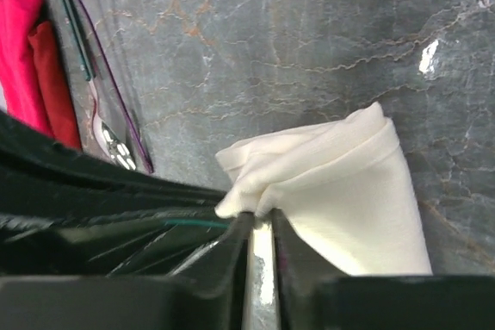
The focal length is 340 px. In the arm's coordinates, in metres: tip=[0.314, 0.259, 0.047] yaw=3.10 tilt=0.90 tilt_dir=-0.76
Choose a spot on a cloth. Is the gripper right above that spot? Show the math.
Cloth: at (55, 91)
Spot straight below the gripper: (312, 192)
Error right in the image ≈ -0.346 m
Error up in the image ≈ 0.032 m
Image right, in the arm's axes = (cos(yaw), sin(yaw)) = (cos(3.10), sin(3.10)) = (-0.999, 0.042)
Image up, in the arm's axes = (-sin(yaw), cos(yaw)) = (-0.042, -0.999)
Move = error right × image right + error up × image up = -0.346 × (-0.999, 0.042) + 0.032 × (-0.042, -0.999) = (0.344, -0.046) m
Target = tip + move = (0.314, 0.259) + (0.344, -0.046) = (0.658, 0.213) m
Distance to move = √(0.344² + (-0.046)²) = 0.347 m
Lined up (within 0.02 m)? 0.347 ≥ 0.02, so no
